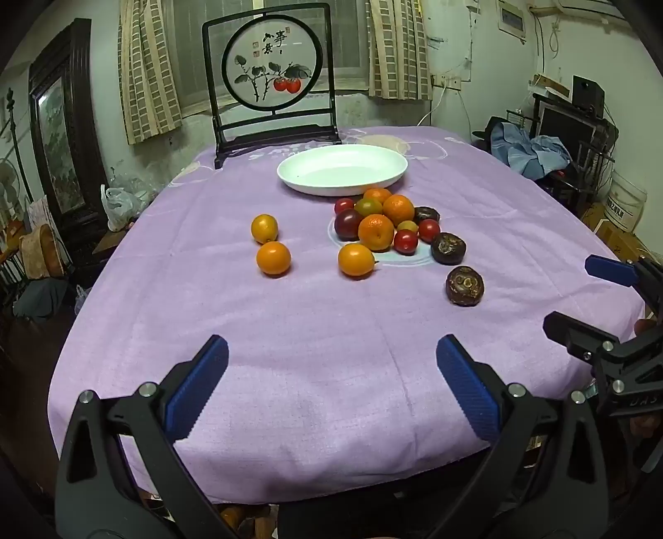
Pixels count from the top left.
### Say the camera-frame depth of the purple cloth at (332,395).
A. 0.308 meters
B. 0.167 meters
B

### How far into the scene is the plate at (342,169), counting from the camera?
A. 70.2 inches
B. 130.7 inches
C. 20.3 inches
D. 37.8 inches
C

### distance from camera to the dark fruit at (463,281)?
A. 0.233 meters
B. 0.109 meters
A

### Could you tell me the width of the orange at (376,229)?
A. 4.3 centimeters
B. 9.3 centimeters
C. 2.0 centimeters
A

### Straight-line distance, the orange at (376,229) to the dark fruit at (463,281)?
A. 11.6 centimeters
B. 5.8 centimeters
A

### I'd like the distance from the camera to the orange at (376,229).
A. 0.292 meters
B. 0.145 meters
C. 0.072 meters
A

